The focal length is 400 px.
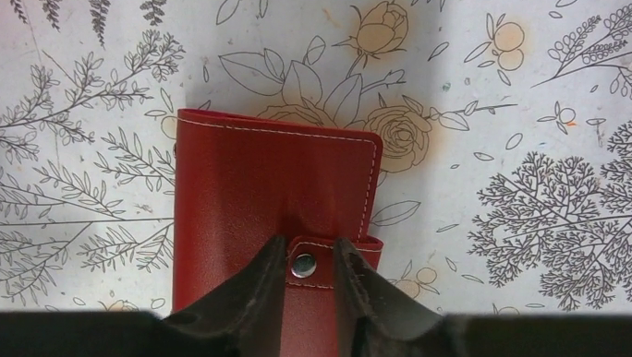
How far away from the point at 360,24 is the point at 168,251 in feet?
0.40

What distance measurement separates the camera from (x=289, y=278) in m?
0.14

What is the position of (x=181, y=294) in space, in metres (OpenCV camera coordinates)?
(-0.055, 0.048, 0.161)

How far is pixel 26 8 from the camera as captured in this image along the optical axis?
0.493 feet

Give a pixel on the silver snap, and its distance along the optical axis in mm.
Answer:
(304,266), 145 mm

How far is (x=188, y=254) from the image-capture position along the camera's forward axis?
15.3 centimetres

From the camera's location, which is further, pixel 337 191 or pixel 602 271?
pixel 602 271

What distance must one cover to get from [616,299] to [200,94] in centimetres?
19.2

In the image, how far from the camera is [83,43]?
0.501ft

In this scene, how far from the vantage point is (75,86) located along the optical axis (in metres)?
0.16

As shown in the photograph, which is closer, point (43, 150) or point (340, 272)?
point (340, 272)

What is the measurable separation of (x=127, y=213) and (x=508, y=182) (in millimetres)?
159

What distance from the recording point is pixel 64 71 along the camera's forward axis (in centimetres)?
15.6

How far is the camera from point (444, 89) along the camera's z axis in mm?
149

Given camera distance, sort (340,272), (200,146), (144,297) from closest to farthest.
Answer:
1. (340,272)
2. (200,146)
3. (144,297)

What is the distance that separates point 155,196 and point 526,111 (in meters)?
0.15

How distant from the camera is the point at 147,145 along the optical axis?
162mm

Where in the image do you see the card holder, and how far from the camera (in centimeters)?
(272,184), 14.1 centimeters

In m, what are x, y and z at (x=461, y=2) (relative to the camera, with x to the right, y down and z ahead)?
(0.050, -0.061, 0.140)
